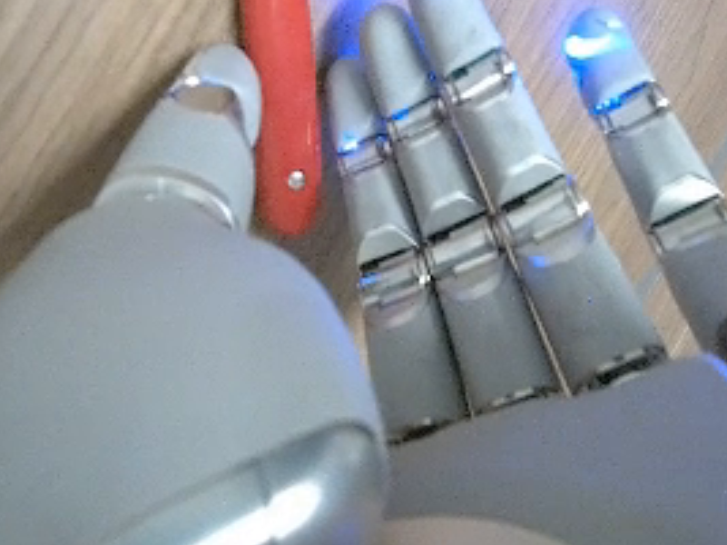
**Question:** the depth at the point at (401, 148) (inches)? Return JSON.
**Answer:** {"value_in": 4.6}

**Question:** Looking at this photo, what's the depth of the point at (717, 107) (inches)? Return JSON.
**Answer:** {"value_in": 10.6}

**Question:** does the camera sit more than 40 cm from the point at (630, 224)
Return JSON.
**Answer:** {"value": false}

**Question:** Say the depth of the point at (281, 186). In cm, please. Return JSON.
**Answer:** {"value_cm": 13.6}

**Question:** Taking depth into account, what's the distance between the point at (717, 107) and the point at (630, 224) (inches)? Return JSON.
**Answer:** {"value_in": 2.6}

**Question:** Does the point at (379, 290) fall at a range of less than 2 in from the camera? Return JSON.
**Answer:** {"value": false}

